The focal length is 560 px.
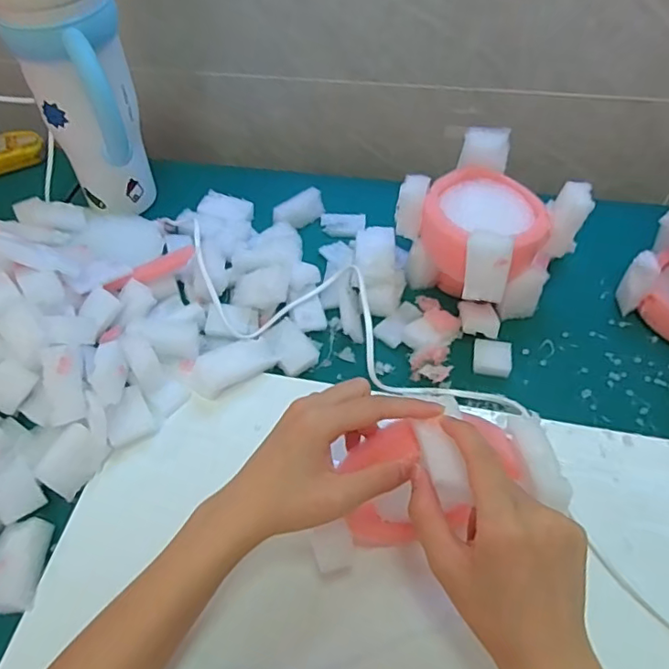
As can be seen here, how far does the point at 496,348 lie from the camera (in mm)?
481

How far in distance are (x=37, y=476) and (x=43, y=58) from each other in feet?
1.148

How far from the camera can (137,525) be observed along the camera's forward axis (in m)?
0.415

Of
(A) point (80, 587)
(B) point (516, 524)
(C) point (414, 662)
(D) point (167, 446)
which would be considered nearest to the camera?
(B) point (516, 524)

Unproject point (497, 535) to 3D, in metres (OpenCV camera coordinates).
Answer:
(0.074, 0.093, 0.266)

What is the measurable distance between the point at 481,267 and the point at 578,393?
5.34 inches

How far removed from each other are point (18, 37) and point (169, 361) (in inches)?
11.86

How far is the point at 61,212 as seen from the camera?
22.15 inches

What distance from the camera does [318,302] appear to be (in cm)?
51.9

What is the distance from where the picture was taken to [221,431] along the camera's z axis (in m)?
0.454

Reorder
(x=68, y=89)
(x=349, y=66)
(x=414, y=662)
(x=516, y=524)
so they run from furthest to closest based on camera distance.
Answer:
(x=349, y=66), (x=68, y=89), (x=414, y=662), (x=516, y=524)

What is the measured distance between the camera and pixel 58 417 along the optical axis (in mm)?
413

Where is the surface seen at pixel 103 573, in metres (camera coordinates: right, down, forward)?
(-0.169, 0.174, 0.395)

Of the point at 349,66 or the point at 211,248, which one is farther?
the point at 349,66

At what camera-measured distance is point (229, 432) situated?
456 millimetres

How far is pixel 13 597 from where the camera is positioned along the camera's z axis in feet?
1.156

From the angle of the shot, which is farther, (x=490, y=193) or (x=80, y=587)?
(x=490, y=193)

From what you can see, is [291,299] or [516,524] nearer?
[516,524]

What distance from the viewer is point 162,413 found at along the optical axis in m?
0.443

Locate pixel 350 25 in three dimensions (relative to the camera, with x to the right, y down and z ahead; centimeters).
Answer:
(1.6, -35.6, 64.9)

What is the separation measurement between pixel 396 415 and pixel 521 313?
0.242 meters

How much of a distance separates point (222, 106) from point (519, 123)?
380 mm

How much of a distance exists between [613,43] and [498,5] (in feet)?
0.424
